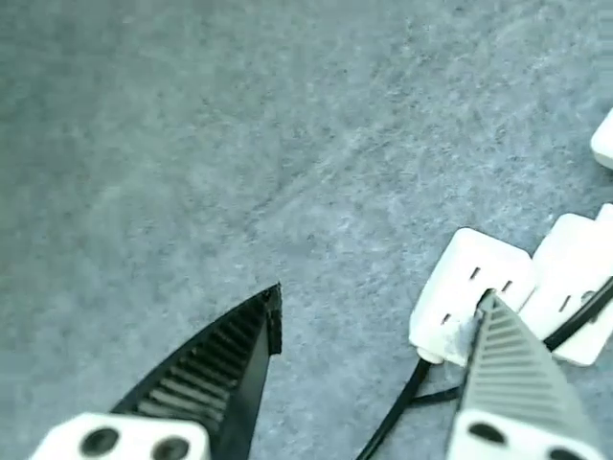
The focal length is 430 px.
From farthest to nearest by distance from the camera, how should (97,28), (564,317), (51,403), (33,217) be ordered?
(51,403) > (33,217) > (97,28) > (564,317)

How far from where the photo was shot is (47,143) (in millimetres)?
188

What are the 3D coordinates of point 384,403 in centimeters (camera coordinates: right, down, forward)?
(3.6, 8.0, 20.0)

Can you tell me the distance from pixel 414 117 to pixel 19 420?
0.266 metres

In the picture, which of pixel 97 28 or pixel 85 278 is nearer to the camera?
pixel 97 28

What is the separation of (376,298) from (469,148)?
0.071 meters

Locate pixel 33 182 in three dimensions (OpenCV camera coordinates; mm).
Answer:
(-123, -22, 195)

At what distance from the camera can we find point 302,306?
19.1 cm

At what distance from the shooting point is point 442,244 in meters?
0.170

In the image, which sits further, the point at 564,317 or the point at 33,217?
the point at 33,217

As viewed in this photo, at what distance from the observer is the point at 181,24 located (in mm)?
162

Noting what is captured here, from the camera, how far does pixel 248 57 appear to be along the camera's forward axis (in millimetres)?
161

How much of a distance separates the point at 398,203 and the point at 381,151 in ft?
0.070

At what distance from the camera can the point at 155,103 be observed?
0.174m

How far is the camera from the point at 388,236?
17.3 cm

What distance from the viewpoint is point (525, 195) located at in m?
0.158

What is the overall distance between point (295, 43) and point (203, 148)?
0.178ft
